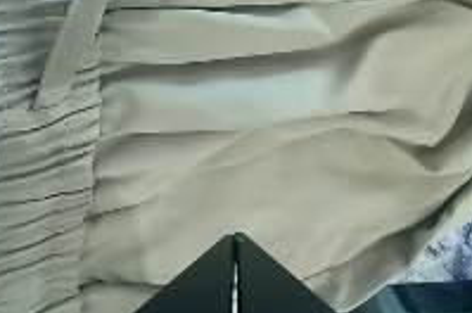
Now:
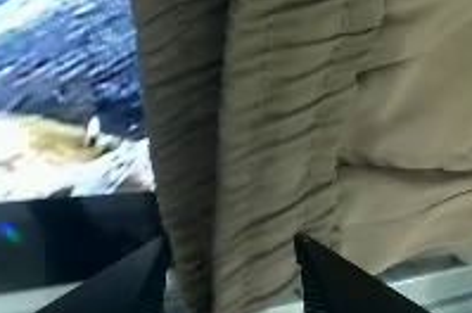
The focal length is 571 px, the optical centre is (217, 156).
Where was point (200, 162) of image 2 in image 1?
out of view
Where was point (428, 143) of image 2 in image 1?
[175, 264]
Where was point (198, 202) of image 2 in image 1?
out of view
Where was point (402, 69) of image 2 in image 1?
[137, 211]
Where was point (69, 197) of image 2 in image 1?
out of view
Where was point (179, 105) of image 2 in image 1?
out of view
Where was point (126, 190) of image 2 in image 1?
out of view
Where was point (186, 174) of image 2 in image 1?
out of view
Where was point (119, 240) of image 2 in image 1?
out of view
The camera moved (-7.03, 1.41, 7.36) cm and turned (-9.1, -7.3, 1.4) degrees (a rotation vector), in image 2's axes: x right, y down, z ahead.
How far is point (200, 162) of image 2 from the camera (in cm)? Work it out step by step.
Match in image 1: out of view, so can't triangulate
Depth by eye ~ 17.9 cm
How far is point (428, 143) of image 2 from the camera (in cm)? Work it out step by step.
Match in image 1: (175, 264)
Lens distortion: small
Corrected for the turn = (175, 264) rotated by (9.1, 7.3, -1.4) degrees = (250, 172)
Shift in x = 250 - 428 = -178 px
Pixels from centre = 250 - 217 = 33 px
Depth = (focal length * move right - pixels from centre * move ahead) / shift = (571 * (-7.03) - 33 * 7.36) / (-178) = (-4014.13 - 242.88) / (-178) = -4257.01 / (-178) = 23.9 cm
